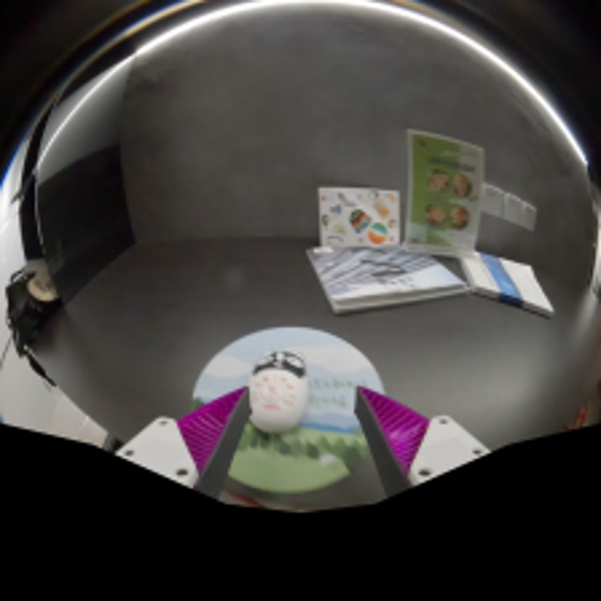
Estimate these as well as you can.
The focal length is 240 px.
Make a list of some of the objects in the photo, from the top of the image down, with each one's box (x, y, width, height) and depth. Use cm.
1. green sign: [405, 131, 78, 124]; 41.3 cm
2. white illustrated card: [319, 188, 81, 59]; 54.5 cm
3. white book: [309, 247, 161, 67]; 42.4 cm
4. round landscape mouse pad: [193, 327, 191, 167]; 19.6 cm
5. white computer mouse: [250, 351, 59, 81]; 22.2 cm

